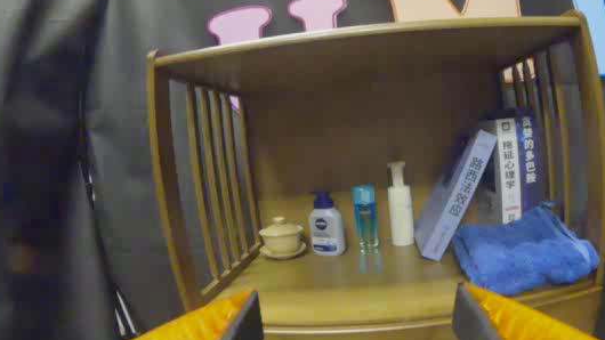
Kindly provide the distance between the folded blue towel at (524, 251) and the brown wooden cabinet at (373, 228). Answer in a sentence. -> The distance separating the folded blue towel at (524, 251) and the brown wooden cabinet at (373, 228) is roughly 31.1 cm.
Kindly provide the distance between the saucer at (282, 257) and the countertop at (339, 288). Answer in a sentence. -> The distance separating the saucer at (282, 257) and the countertop at (339, 288) is roughly 18.0 cm.
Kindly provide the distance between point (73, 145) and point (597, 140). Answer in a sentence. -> The distance separating point (73, 145) and point (597, 140) is roughly 97.4 cm.
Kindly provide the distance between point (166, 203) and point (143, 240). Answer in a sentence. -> The distance separating point (166, 203) and point (143, 240) is roughly 41.2 cm.
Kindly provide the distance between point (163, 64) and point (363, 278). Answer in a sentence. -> The distance separating point (163, 64) and point (363, 278) is roughly 45.2 cm.
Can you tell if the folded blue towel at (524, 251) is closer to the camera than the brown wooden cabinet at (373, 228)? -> yes
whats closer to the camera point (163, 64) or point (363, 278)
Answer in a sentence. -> Between point (363, 278) and point (163, 64), the nearer to the camera turns out to be point (163, 64).
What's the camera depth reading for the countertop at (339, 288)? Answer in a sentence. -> Measured from the camera, the countertop at (339, 288) is 52.5 cm away.
